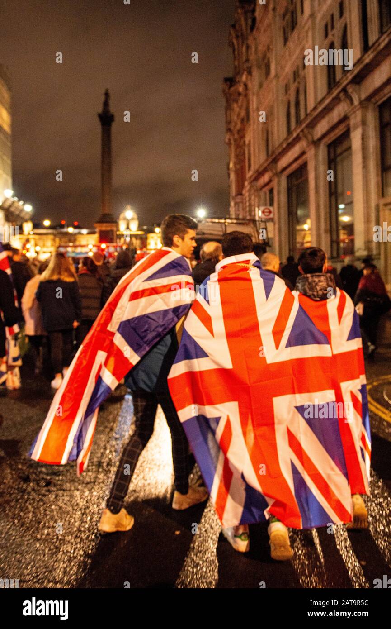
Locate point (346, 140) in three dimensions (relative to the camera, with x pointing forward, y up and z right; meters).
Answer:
(19.83, 7.24, 6.27)

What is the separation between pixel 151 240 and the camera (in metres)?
57.8

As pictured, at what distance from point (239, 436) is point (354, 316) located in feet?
4.66

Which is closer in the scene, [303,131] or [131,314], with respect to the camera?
[131,314]

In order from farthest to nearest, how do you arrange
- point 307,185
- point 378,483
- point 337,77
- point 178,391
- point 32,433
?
point 307,185
point 337,77
point 32,433
point 378,483
point 178,391

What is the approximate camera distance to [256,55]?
113 ft

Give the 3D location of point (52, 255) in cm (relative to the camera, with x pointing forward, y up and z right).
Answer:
(752, 93, -226)

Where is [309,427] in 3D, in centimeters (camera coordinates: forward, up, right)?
(319, -76, 77)

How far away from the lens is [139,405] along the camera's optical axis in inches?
140

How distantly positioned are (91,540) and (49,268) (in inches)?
194

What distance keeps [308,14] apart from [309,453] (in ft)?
82.4

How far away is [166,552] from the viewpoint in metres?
3.21

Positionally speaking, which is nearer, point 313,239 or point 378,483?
point 378,483

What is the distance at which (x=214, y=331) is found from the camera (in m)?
3.26

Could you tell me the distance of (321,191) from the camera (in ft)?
73.3

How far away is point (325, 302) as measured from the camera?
3.74 meters

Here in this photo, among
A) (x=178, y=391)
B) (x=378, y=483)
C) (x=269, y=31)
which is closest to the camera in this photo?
(x=178, y=391)

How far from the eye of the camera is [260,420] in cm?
316

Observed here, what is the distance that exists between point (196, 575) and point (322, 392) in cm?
142

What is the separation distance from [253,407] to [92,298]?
17.7ft

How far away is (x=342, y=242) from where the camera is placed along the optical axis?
20.7 m

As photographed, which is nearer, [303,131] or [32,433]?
[32,433]

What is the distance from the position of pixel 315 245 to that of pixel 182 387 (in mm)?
20952
